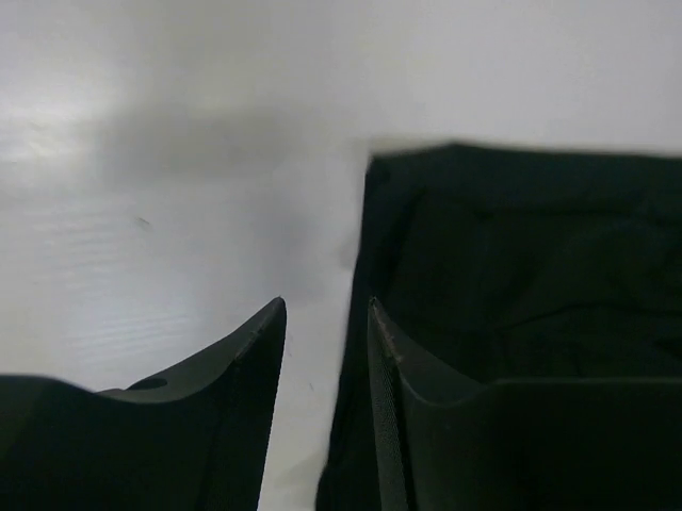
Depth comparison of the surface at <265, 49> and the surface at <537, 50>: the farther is the surface at <537, 50>.
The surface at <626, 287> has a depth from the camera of 0.32 metres.
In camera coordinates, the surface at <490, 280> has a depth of 0.28 metres.
